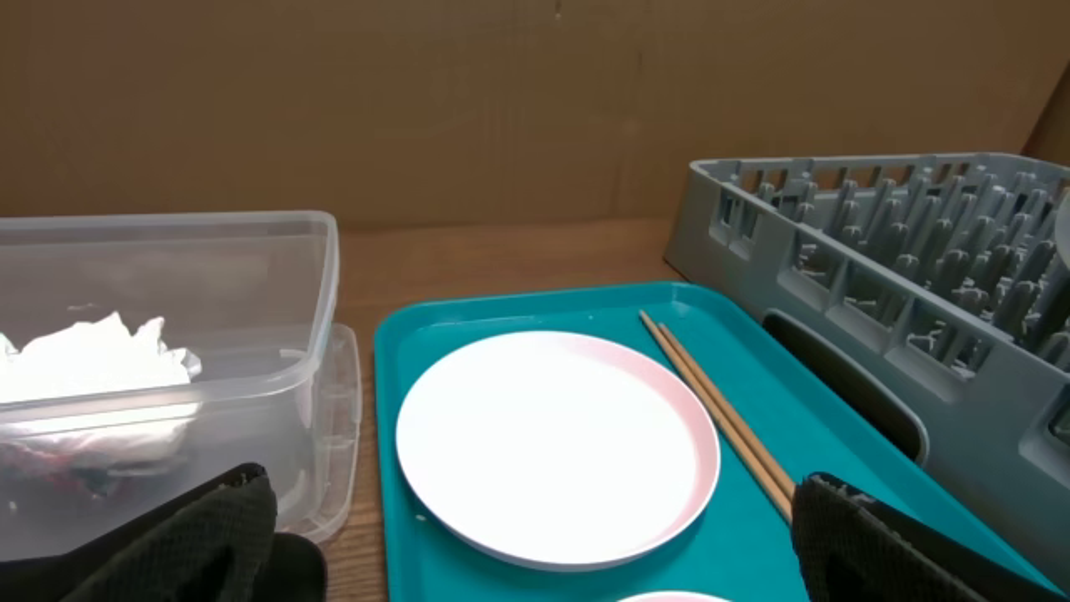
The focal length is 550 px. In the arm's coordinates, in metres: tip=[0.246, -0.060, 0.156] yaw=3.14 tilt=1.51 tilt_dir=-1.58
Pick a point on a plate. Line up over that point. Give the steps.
Plate: at (559, 452)
Where the gripper would land: below the picture
Offset right in the picture ≈ 0.027 m
Offset up in the picture ≈ 0.171 m
Picture right, in the arm's axes = (cos(yaw), sin(yaw)) = (cos(3.14), sin(3.14)) = (-1.000, 0.002)
Picture up, in the arm's axes = (-sin(yaw), cos(yaw)) = (-0.002, -1.000)
Move = offset right × picture right + offset up × picture up = 0.027 × (-1.000, 0.002) + 0.171 × (-0.002, -1.000) = (-0.027, -0.171) m
Target = tip + move = (0.246, -0.060) + (-0.027, -0.171) = (0.219, -0.231) m
Length of the move = √((-0.027)² + (-0.171)²) = 0.173 m
Lined up before the move (within 0.02 m)? 0.173 ≥ 0.02, so no
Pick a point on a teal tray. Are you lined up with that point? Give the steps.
Teal tray: at (729, 561)
Where the gripper would land: below the picture
Offset right in the picture ≈ 0.111 m
Offset up in the picture ≈ 0.106 m
Picture right, in the arm's axes = (cos(yaw), sin(yaw)) = (cos(3.14), sin(3.14)) = (-1.000, 0.002)
Picture up, in the arm's axes = (-sin(yaw), cos(yaw)) = (-0.002, -1.000)
Move = offset right × picture right + offset up × picture up = 0.111 × (-1.000, 0.002) + 0.106 × (-0.002, -1.000) = (-0.111, -0.106) m
Target = tip + move = (0.246, -0.060) + (-0.111, -0.106) = (0.135, -0.166) m
Length of the move = √((-0.111)² + (-0.106)²) = 0.153 m
Lined up (within 0.02 m)? 0.153 ≥ 0.02, so no
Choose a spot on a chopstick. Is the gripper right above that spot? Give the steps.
Chopstick: at (763, 467)
Where the gripper would land: below the picture
Offset right in the picture ≈ 0.149 m
Offset up in the picture ≈ 0.166 m
Picture right, in the arm's axes = (cos(yaw), sin(yaw)) = (cos(3.14), sin(3.14)) = (-1.000, 0.002)
Picture up, in the arm's axes = (-sin(yaw), cos(yaw)) = (-0.002, -1.000)
Move = offset right × picture right + offset up × picture up = 0.149 × (-1.000, 0.002) + 0.166 × (-0.002, -1.000) = (-0.149, -0.166) m
Target = tip + move = (0.246, -0.060) + (-0.149, -0.166) = (0.097, -0.226) m
Length of the move = √((-0.149)² + (-0.166)²) = 0.223 m
Lined up (within 0.02 m)? 0.223 ≥ 0.02, so no
